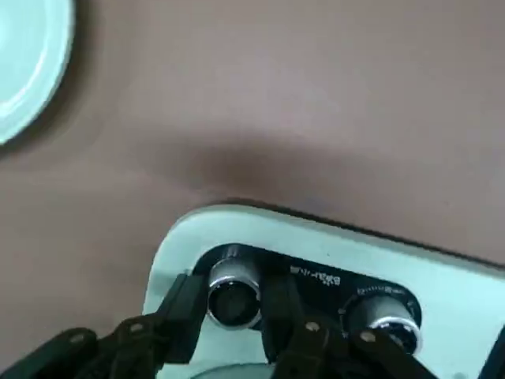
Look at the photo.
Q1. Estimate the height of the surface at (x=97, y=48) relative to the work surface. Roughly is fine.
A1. Approximately 0 cm

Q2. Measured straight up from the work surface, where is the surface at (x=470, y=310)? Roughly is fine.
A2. Approximately 6 cm

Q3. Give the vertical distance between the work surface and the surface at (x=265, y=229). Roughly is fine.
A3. Approximately 6 cm

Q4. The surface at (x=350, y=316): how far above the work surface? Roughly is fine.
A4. Approximately 6 cm

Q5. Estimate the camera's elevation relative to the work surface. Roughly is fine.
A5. Approximately 22 cm

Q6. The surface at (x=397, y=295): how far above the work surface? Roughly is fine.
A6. Approximately 6 cm

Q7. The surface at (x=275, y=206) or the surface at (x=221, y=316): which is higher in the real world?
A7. The surface at (x=221, y=316)

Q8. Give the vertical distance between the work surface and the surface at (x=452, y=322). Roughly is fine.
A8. Approximately 6 cm

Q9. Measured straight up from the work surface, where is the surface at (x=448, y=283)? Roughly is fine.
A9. Approximately 6 cm

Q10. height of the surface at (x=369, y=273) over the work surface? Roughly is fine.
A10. Approximately 6 cm

